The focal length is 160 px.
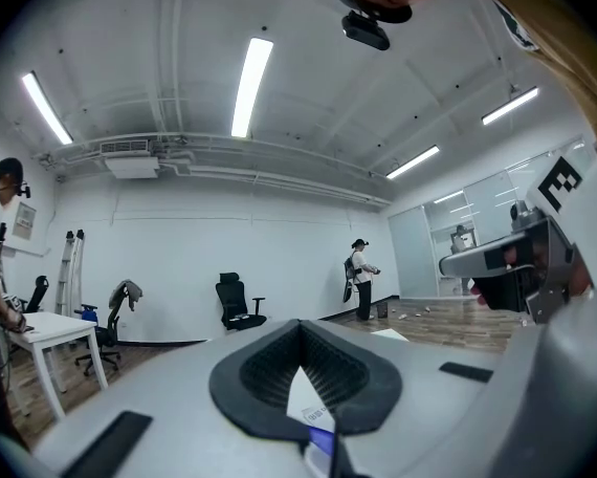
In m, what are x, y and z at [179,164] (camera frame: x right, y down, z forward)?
(-1.762, -1.133, 1.903)

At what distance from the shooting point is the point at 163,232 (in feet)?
6.691

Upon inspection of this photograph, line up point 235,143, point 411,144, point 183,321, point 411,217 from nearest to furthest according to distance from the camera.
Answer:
point 183,321 < point 235,143 < point 411,144 < point 411,217

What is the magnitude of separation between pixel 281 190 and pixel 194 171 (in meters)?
1.667

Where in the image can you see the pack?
(309, 403)

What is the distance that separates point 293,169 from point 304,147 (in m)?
0.531

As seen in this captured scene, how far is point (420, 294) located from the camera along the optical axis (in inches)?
126.68

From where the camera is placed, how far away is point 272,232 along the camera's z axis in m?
2.889

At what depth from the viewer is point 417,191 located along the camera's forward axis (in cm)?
336.4

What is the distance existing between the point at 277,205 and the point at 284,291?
1647mm

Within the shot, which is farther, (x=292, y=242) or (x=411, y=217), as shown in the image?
(x=411, y=217)

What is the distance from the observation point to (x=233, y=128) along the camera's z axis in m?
1.576

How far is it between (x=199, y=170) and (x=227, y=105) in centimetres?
106.5

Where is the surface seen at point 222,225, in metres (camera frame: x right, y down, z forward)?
(-1.281, -0.228, 2.508)

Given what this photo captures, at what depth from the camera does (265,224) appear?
2856mm

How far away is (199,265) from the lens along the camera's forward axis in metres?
2.197

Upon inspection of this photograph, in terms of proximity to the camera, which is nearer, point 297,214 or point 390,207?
point 297,214

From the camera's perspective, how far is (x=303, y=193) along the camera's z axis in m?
3.407
